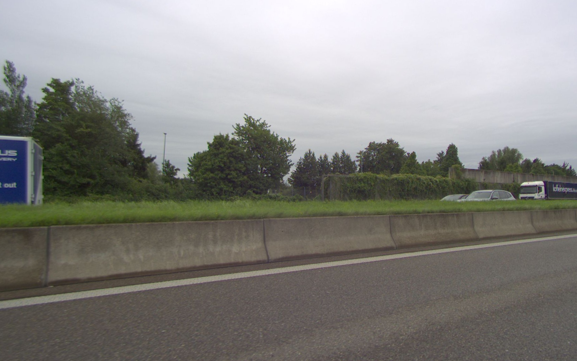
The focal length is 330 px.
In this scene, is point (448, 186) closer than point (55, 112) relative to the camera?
No

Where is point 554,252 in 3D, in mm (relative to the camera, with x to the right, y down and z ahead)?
(6381, 1649, 7756)

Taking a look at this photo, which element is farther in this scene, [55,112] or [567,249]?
[55,112]

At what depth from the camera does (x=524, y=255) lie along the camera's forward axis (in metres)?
7.37

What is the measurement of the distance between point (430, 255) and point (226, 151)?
33175 millimetres

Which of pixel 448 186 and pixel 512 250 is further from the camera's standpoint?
pixel 448 186

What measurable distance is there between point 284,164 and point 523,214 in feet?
112

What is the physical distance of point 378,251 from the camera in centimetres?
770

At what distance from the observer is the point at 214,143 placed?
38.7m

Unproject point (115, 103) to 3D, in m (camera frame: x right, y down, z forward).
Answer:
(-17.13, -7.33, 33.63)

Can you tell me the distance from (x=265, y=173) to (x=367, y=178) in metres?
14.2

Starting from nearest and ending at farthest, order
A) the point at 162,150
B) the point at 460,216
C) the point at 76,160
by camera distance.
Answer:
the point at 460,216 < the point at 76,160 < the point at 162,150

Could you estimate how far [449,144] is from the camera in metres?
61.3

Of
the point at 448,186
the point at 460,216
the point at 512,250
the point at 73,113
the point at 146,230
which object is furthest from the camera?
the point at 448,186

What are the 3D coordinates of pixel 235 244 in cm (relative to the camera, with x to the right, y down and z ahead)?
(-100, 117, 635)

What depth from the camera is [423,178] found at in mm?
50706

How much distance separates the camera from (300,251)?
687cm

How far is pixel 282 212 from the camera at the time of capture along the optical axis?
721 centimetres

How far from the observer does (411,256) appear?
7.06m

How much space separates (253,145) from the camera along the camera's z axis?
4507 cm

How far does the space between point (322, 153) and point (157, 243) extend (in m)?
61.0

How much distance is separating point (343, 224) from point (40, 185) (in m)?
8.62

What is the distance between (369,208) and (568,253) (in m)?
4.78
